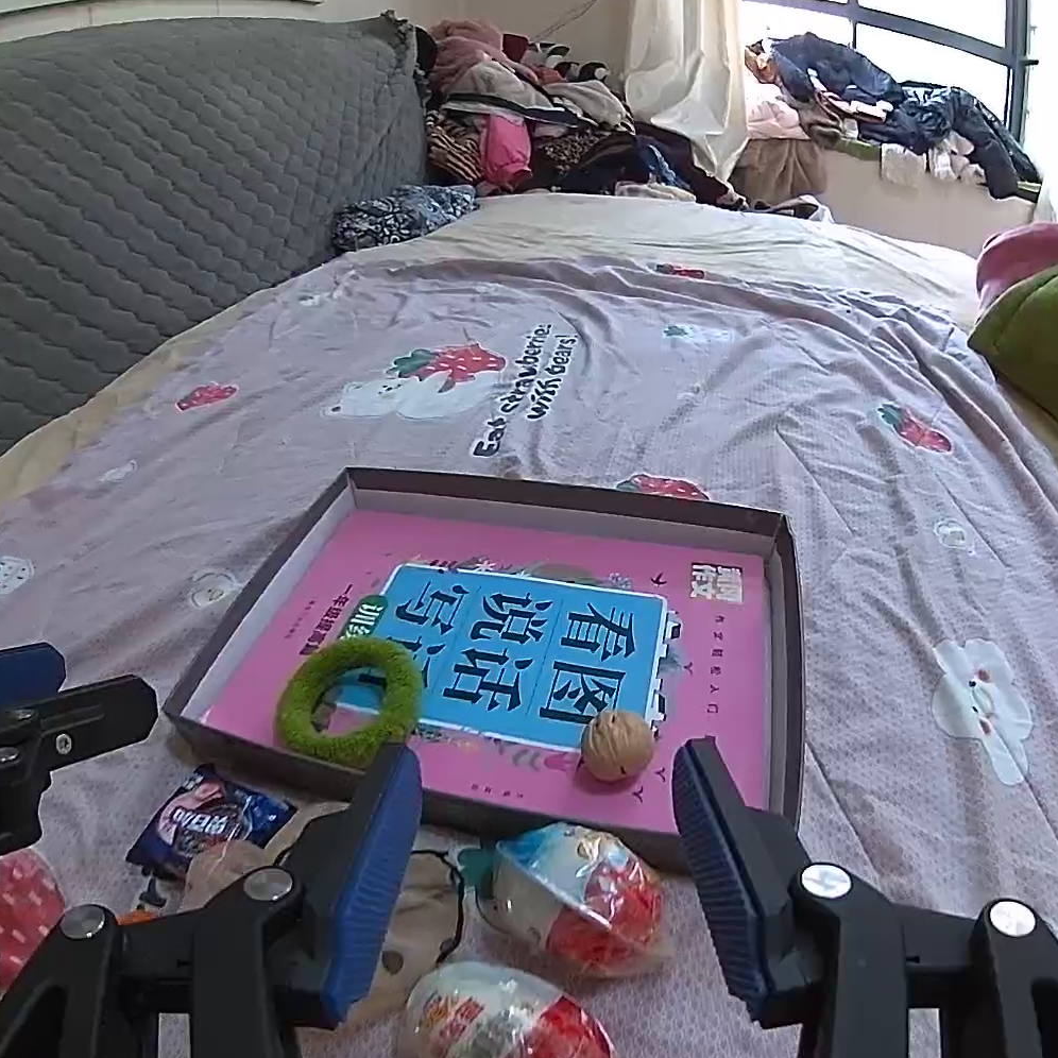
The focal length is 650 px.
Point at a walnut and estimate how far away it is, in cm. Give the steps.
Pixel: (619, 745)
Edge pixels: (592, 782), (639, 715)
Apparent size = √((639 − 592)² + (782 − 715)²) = 82 px
True size ≈ 3.6 cm
Distance = focal length × true size / apparent size = 650 × 3.6 / 82 = 28.5 cm
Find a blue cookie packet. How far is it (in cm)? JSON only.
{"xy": [207, 818], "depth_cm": 24.7}
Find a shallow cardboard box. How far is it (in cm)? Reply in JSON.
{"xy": [787, 652], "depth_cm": 31.7}
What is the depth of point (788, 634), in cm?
32.5
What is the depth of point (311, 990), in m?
0.063
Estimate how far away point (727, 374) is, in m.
0.581
